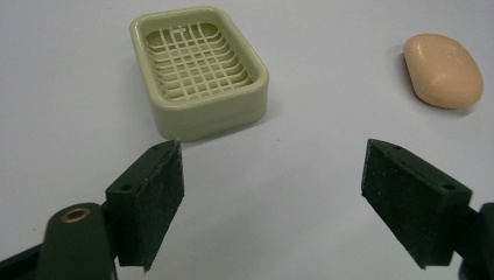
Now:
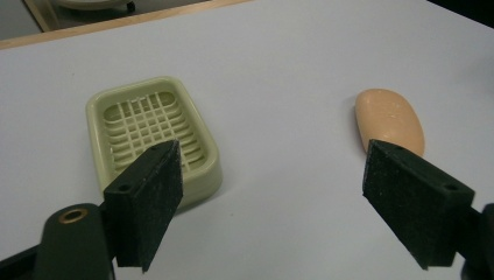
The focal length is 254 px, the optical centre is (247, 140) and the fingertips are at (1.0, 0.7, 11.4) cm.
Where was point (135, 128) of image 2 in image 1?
[180, 59]
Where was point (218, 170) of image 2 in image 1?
[267, 93]
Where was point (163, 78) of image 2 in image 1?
[206, 8]
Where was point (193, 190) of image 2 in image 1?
[242, 110]
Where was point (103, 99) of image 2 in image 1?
[145, 24]
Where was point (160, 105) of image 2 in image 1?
[202, 36]
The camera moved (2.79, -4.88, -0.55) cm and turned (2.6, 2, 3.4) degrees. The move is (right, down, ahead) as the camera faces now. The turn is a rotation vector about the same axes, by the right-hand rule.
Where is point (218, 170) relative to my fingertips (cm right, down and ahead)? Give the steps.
In image 1: (267, 93)
Lens distortion: small
Without the rotation = (267, 93) rotated by (-2.6, -2, -3.4) degrees = (256, 104)
Parallax in y = 104 - 170 = -66 px
Pixels from centre = 104 - 140 = -36 px
Depth = (focal length · move down - pixels from centre · move ahead) / parallax = (254 · (-4.88) - (-36) · (-0.55)) / (-66) = (-1239.52 - 19.8) / (-66) = -1259.32 / (-66) = 19.1 cm
Right of the camera = (x - centre x) · depth / focal length = (218 - 247) · 19.1 / 254 = -2.2 cm
Down from the camera = (y - centre y) · depth / focal length = (170 - 140) · 19.1 / 254 = 2.3 cm
Offset = (right, down, depth) - fingertips = (-2.2, 2.3, 19.1) - (1.0, 0.7, 11.4) = (-3.2, 1.6, 7.7) cm
Is that point where the fingertips would close? no
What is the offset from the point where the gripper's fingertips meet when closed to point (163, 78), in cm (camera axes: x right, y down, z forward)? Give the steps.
In image 1: (206, 8)
Lens distortion: small
Without the rotation = (206, 8) rotated by (-2.6, -2, -3.4) degrees = (191, 24)
Parallax in y = 24 - 78 = -54 px
Pixels from centre = 24 - 140 = -116 px
Depth = (focal length · move down - pixels from centre · move ahead) / parallax = (254 · (-4.88) - (-116) · (-0.55)) / (-54) = (-1239.52 - 63.8) / (-54) = -1303.32 / (-54) = 24.1 cm
Right of the camera = (x - centre x) · depth / focal length = (163 - 247) · 24.1 / 254 = -8.0 cm
Down from the camera = (y - centre y) · depth / focal length = (78 - 140) · 24.1 / 254 = -5.9 cm
Offset = (right, down, depth) - fingertips = (-8.0, -5.9, 24.1) - (1.0, 0.7, 11.4) = (-9.0, -6.6, 12.7) cm
Is that point where the fingertips would close? no
